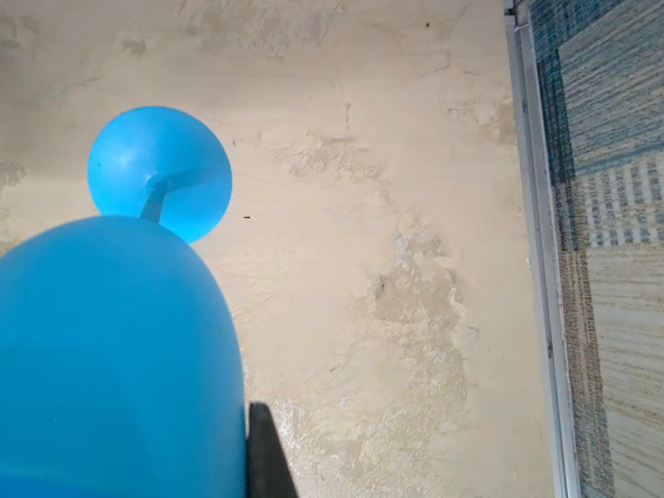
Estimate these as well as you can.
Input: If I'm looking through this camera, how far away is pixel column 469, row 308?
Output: 402 mm from the camera.
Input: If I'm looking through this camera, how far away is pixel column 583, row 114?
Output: 442 mm from the camera.
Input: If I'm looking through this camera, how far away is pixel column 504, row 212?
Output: 416 mm from the camera.
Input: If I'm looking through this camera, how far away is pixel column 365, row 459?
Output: 371 mm from the camera.
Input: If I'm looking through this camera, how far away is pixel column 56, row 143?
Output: 313 mm from the camera.
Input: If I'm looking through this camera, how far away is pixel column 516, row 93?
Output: 446 mm from the camera.
